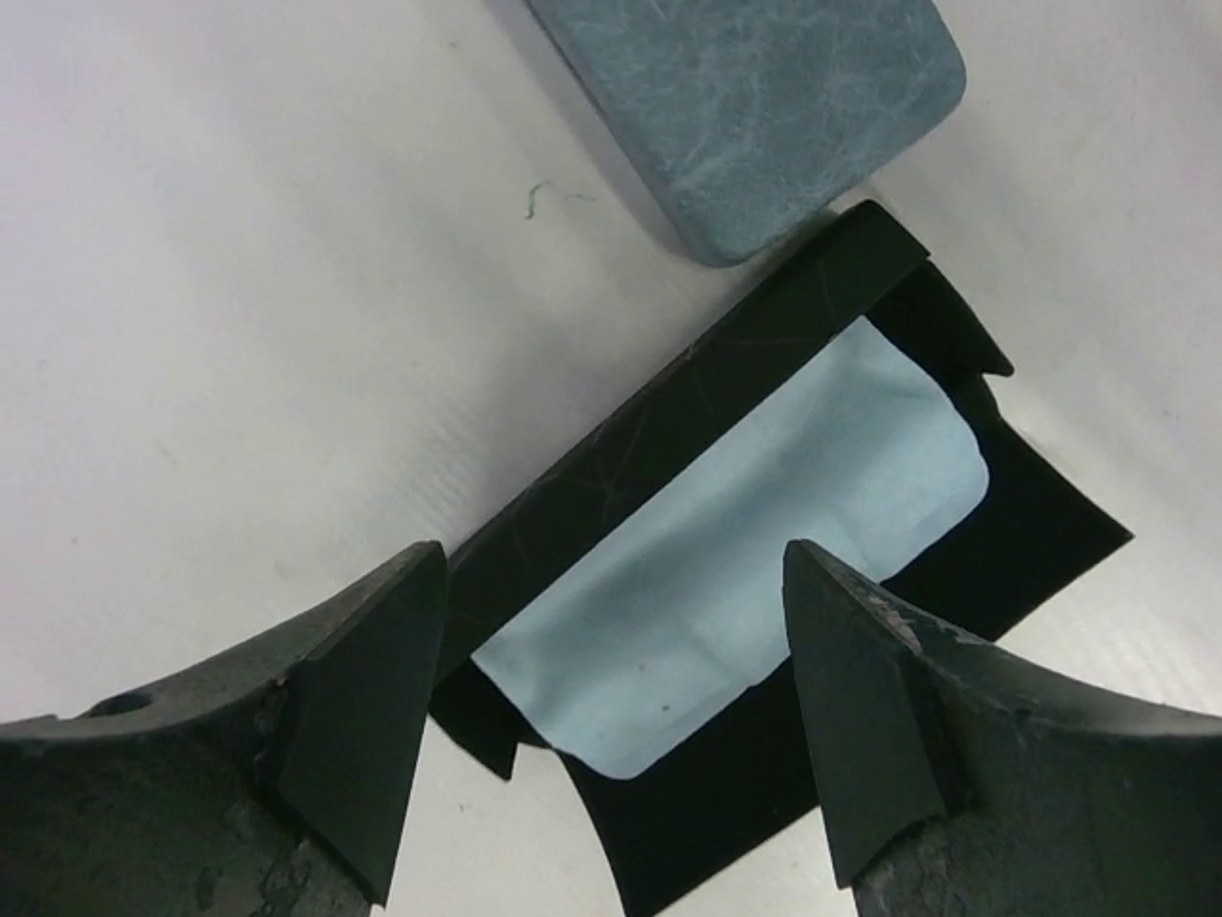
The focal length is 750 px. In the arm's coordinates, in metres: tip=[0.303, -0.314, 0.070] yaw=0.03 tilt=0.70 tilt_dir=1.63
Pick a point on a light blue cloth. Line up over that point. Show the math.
Light blue cloth: at (860, 459)
Going straight down, the gripper lands at: (615, 519)
Error right in the picture ≈ 0.063 m
Error up in the picture ≈ 0.011 m
Picture right, in the arm's axes = (cos(yaw), sin(yaw)) = (cos(0.03), sin(0.03)) = (1.000, 0.030)
Picture up, in the arm's axes = (-sin(yaw), cos(yaw)) = (-0.030, 1.000)
Move = error right * picture right + error up * picture up = 0.063 * (1.000, 0.030) + 0.011 * (-0.030, 1.000) = (0.063, 0.013) m
Target = tip + move = (0.303, -0.314) + (0.063, 0.013) = (0.366, -0.301) m
Length of the move = sqrt(0.063^2 + 0.013^2) = 0.064 m
Lined up to begin with (within 0.02 m)? 0.064 >= 0.02, so no
